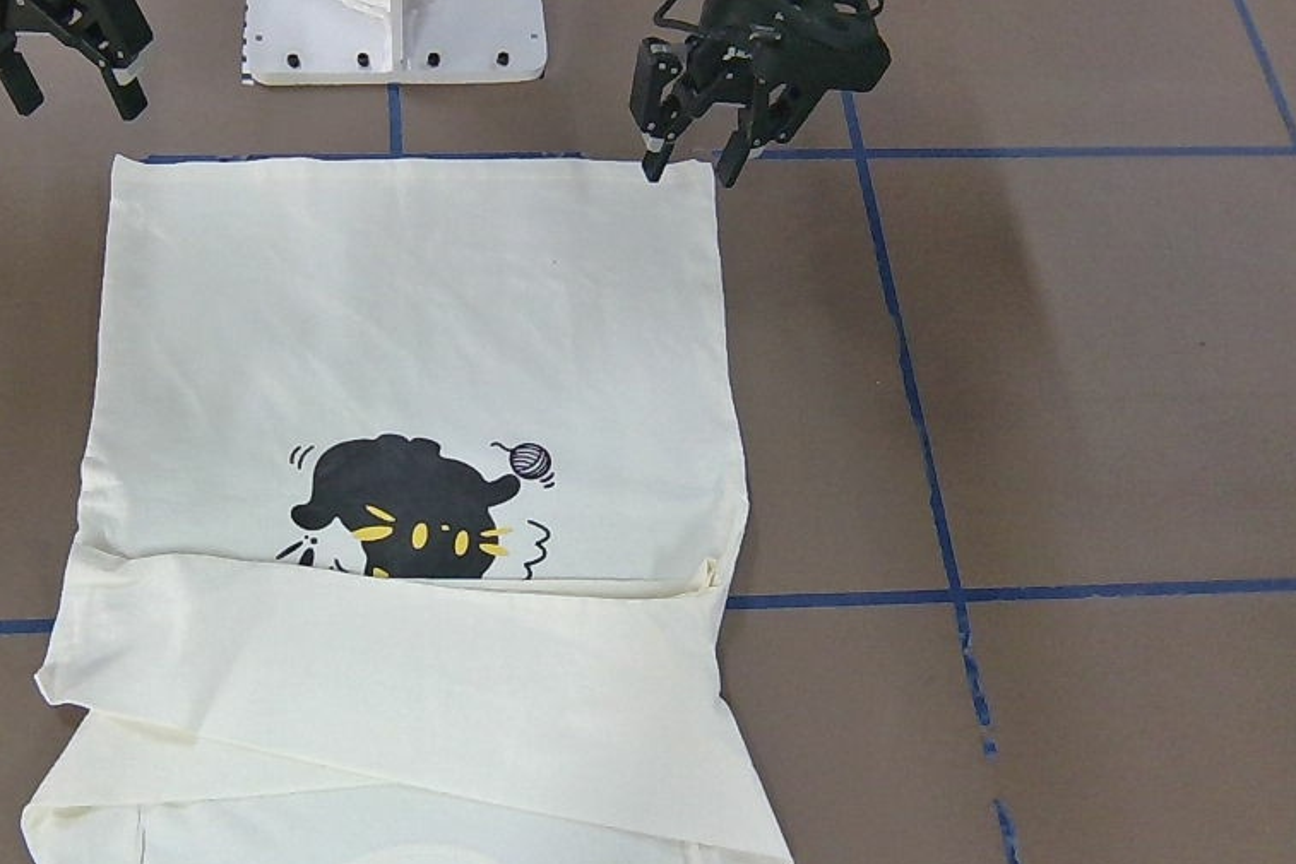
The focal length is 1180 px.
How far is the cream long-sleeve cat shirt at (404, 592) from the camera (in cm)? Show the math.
True size ≈ 45.8 cm
Endpoints: (74, 592), (735, 592)
Size in pixels = 735 - 74 = 661 px
Distance = focal length * true size / size in pixels = 1180 * 45.8 / 661 = 81.8 cm
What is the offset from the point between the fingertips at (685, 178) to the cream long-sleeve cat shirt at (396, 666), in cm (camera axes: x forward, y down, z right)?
-6.6, 35.1, -21.0
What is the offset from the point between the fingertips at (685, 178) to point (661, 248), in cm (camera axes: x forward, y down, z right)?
9.3, 3.6, -0.4
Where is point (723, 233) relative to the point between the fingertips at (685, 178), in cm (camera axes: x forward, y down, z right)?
9.9, 2.2, 4.8
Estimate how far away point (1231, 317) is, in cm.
97.0
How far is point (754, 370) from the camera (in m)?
0.929
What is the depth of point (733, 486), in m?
0.881
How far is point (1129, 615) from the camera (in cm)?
85.6
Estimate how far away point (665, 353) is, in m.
0.933
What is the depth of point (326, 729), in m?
0.793
